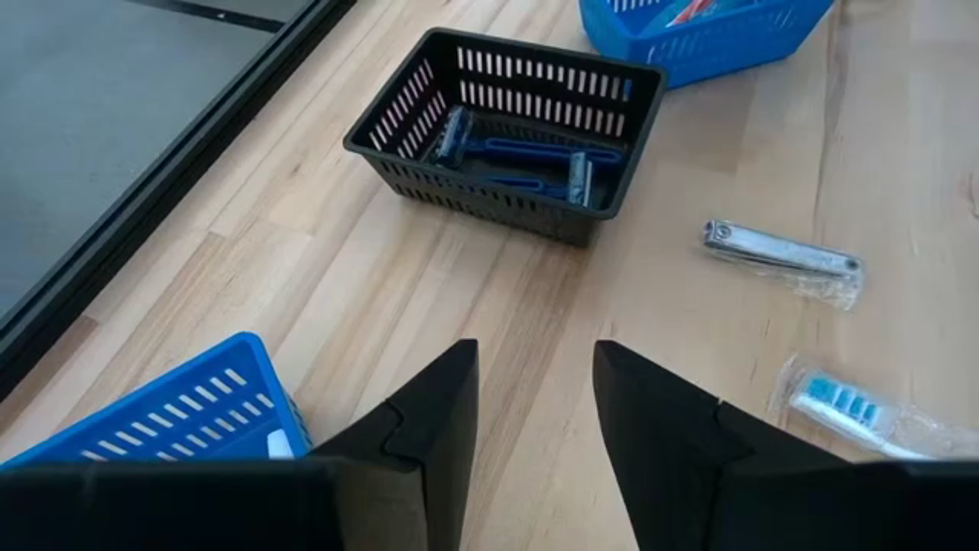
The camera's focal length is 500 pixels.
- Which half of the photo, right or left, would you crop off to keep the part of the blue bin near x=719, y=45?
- left
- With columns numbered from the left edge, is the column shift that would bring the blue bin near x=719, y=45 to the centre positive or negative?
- negative
